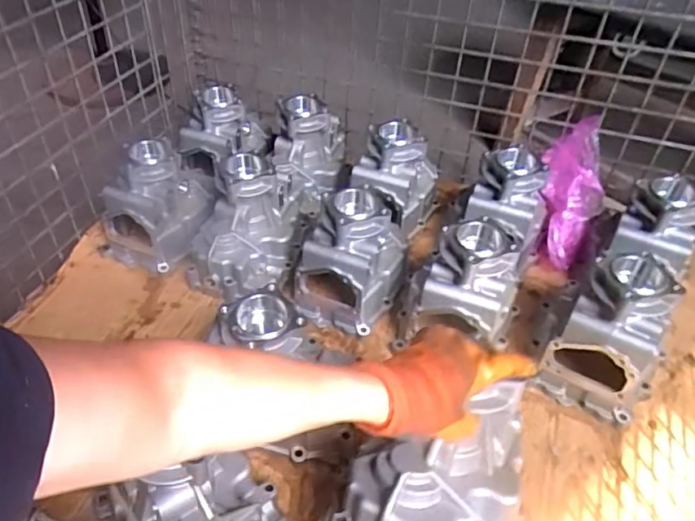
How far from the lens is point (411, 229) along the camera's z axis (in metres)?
1.110

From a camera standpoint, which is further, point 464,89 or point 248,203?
point 464,89

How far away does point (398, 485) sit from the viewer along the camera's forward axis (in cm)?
53.9

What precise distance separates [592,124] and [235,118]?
67.7cm

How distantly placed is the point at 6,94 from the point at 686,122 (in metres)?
1.124

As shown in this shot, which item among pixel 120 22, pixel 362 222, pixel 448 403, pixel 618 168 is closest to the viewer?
pixel 448 403

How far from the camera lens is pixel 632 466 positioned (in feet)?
2.629

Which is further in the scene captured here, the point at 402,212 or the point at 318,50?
the point at 318,50

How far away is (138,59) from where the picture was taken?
106.1 centimetres

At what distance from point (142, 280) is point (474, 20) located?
2.539 ft

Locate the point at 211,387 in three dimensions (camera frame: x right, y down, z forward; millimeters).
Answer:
(-89, 83, 361)

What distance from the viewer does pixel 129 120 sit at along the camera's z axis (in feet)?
3.619

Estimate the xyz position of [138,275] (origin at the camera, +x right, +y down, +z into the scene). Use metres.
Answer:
(-0.386, 0.028, 1.016)

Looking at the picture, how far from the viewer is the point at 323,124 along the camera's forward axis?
44.12 inches

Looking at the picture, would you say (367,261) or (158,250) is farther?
(158,250)

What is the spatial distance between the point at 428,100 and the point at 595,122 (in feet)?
1.030

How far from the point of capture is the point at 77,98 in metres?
0.925

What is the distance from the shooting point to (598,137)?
107.4 centimetres

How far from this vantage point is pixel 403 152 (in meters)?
1.046

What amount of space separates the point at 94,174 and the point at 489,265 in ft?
3.058

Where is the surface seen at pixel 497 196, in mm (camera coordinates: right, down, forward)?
(258, -111, 1002)

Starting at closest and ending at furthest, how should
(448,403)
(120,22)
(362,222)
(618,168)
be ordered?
(448,403) → (362,222) → (120,22) → (618,168)

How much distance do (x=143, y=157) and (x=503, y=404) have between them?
0.747 m
